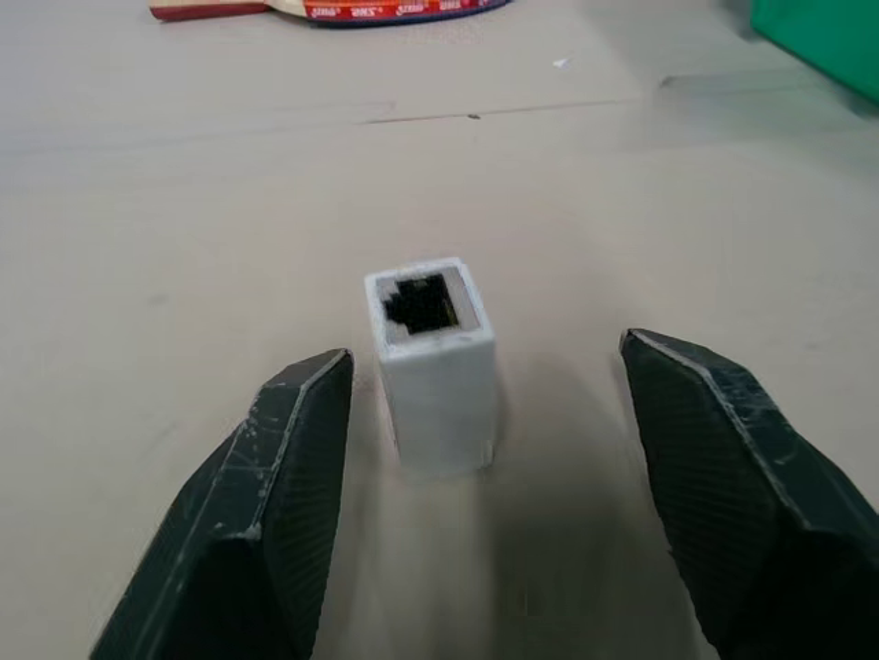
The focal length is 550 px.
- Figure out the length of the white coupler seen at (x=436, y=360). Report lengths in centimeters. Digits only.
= 3.9
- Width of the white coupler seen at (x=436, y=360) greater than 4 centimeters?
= No
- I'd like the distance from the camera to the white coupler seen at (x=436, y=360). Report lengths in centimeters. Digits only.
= 8.4
